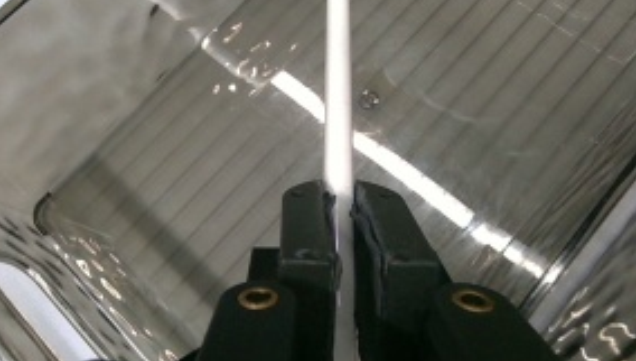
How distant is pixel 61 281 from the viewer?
0.611ft

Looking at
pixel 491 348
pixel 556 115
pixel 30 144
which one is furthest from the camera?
pixel 556 115

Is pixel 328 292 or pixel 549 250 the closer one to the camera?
pixel 328 292

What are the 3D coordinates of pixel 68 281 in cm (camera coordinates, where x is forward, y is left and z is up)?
(18.7, 9.9, -4.0)

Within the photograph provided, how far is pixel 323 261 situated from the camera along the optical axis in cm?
7.5

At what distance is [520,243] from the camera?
17.9cm

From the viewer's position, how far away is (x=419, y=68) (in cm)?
20.1

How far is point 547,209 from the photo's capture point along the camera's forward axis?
182 millimetres

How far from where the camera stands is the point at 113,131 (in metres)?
0.203

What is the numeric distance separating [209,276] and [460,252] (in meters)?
0.094

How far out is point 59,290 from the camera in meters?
0.187

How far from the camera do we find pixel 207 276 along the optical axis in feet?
0.602

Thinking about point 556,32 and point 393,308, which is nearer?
point 393,308

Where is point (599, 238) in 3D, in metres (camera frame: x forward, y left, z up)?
(0.178, -0.099, -0.021)

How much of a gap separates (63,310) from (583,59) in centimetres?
22.7

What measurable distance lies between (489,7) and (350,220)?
14.5cm

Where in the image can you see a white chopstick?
(337, 84)

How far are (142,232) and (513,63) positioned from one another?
16.3 centimetres
